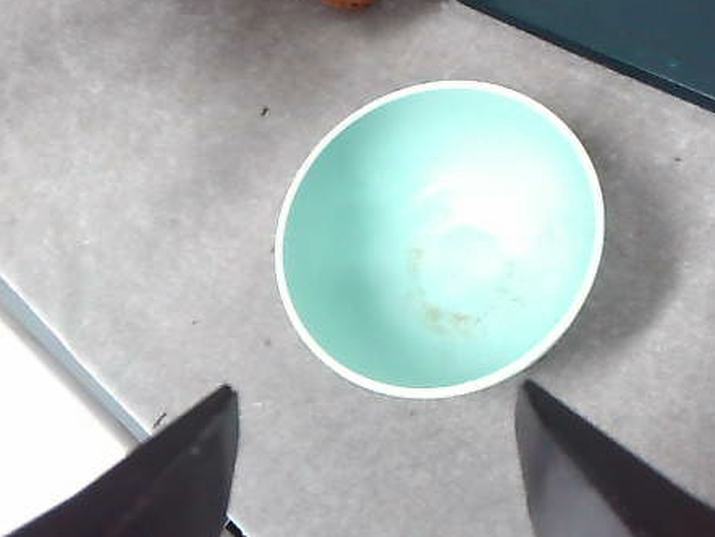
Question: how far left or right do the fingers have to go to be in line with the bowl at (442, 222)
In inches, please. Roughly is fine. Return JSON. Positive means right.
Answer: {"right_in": 1}

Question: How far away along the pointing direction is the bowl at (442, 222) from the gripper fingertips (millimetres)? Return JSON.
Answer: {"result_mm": 197}

